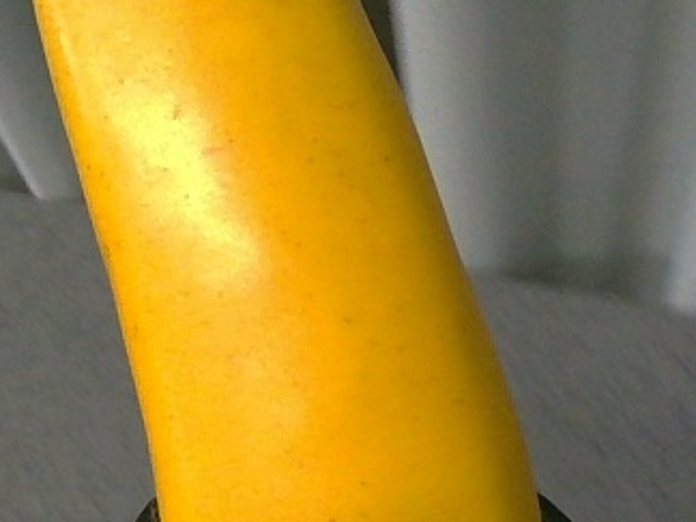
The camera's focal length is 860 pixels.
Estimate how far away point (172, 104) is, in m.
0.077
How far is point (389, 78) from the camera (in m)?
0.084
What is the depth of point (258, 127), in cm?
7.5
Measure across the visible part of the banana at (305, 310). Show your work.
Physical size ≈ 3.2 cm
Edge pixels: (125, 345), (467, 280)
Size in the image = √((467 - 125)² + (345 - 280)²) = 348 px
